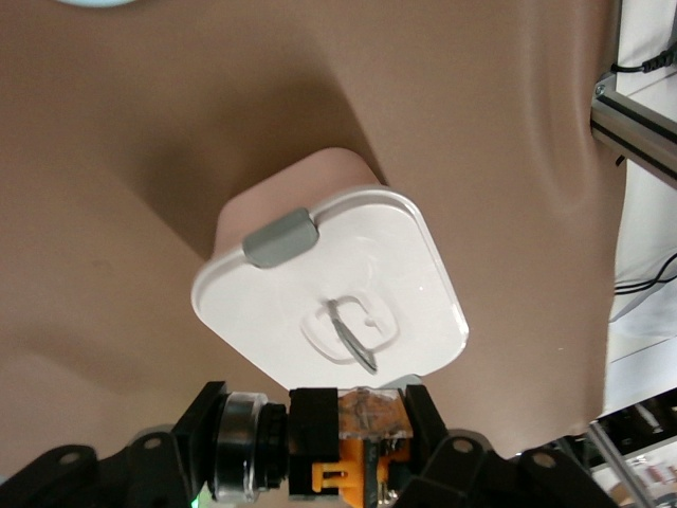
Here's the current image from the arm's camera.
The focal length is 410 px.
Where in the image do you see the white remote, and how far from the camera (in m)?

No white remote in view.

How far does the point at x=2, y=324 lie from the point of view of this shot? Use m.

About 0.539 m.

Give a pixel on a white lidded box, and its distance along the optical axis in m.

x=333, y=286, 0.408 m

